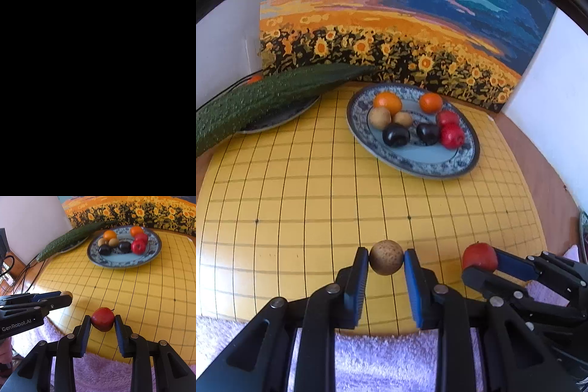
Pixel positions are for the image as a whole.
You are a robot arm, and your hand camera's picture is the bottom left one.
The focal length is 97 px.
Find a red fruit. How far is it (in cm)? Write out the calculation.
Location: (102, 319)
Edges: (94, 312), (113, 326)
Span in pixels = sqrt((113 - 94)^2 + (326 - 312)^2) = 24 px
Physical span ≈ 2.8 cm
Distance = focal length * physical span / span in pixels = 97 * 2.8 / 24 = 11.3 cm
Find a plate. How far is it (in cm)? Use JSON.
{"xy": [147, 255], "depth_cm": 16.9}
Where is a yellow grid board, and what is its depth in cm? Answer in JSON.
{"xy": [150, 297], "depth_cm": 13.9}
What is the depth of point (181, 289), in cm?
12.4
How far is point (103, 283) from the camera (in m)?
0.180
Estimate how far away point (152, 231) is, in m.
0.186
